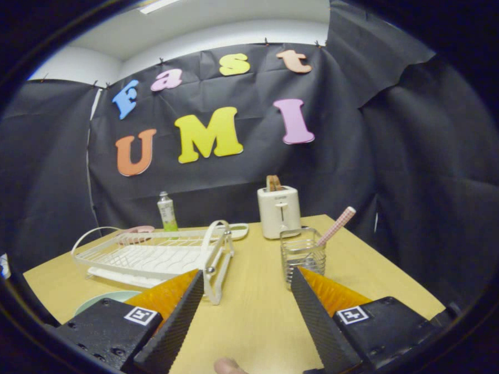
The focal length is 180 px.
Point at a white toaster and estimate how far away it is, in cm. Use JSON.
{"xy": [279, 212], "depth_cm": 52.6}
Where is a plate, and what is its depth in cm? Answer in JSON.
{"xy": [122, 295], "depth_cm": 22.4}
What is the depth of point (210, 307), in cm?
25.4
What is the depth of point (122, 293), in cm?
22.7
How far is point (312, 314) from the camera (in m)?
0.086
